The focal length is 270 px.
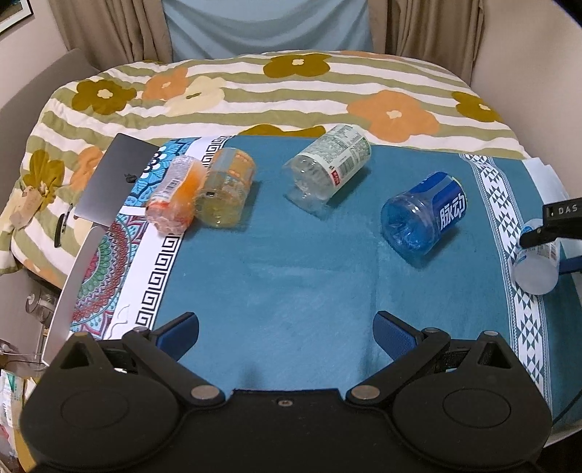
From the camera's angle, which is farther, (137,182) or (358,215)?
(137,182)

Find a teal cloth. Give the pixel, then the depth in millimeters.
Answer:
[291,277], 277 millimeters

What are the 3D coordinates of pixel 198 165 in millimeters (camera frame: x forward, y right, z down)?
(310, -107, -107)

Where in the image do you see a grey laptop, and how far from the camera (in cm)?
[116,178], 56.8 cm

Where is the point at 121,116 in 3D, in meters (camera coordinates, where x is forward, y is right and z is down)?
(0.850, -0.666, -0.550)

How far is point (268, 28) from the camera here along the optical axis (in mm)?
1095

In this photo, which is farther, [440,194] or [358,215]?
[358,215]

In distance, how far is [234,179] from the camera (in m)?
0.283

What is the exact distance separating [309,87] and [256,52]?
0.764 metres

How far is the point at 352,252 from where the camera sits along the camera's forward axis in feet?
0.927

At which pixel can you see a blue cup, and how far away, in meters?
[424,217], 0.222 meters

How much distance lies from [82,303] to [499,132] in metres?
1.079

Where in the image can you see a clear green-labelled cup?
(329, 164)

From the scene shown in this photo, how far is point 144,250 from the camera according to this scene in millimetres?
311

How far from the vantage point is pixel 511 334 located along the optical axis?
0.690 feet

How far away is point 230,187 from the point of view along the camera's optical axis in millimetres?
278

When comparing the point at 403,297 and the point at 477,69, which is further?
the point at 477,69

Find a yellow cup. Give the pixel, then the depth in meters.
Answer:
[226, 193], 0.274 meters

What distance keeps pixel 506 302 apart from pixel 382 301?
158 mm

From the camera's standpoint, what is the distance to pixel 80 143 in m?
0.747

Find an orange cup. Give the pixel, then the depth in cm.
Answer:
(175, 200), 27.9 cm

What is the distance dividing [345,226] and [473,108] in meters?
0.868

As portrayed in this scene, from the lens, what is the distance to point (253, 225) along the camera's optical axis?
31.3 centimetres
